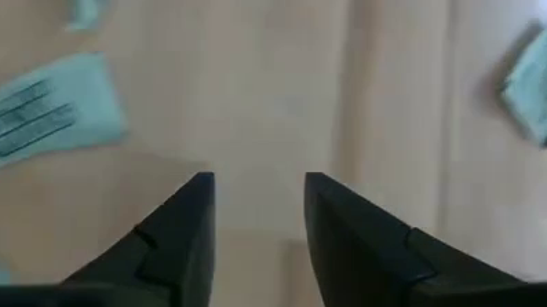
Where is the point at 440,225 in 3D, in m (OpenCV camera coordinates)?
(0.059, 0.025, 0.170)

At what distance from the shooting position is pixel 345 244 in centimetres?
8.3

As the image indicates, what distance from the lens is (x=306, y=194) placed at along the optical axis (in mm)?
107

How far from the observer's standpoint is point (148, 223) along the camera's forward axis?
0.250 ft

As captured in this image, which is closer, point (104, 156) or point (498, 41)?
point (104, 156)

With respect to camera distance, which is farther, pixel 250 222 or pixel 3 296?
pixel 250 222

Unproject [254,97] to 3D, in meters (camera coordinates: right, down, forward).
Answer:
(-0.007, -0.019, 0.153)

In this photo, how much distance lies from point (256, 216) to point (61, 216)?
0.060 metres

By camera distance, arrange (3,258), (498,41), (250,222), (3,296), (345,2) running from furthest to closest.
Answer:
(498,41), (345,2), (250,222), (3,258), (3,296)

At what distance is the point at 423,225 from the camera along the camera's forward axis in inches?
6.62

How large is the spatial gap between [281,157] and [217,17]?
5.3 centimetres

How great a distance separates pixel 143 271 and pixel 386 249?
36 millimetres

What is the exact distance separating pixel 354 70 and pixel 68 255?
0.376ft

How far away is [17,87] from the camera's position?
0.126m

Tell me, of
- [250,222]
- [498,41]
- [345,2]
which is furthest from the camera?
[498,41]

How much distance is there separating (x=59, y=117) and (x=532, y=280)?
17.7 cm

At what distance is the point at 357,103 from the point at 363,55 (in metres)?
0.019

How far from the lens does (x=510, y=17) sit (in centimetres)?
19.3

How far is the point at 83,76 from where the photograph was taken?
5.20 inches

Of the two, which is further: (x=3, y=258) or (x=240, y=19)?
(x=240, y=19)

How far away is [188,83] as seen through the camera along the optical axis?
5.74 inches

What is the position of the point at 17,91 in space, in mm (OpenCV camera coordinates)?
(-77, -18, 126)

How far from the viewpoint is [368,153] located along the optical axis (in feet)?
0.539
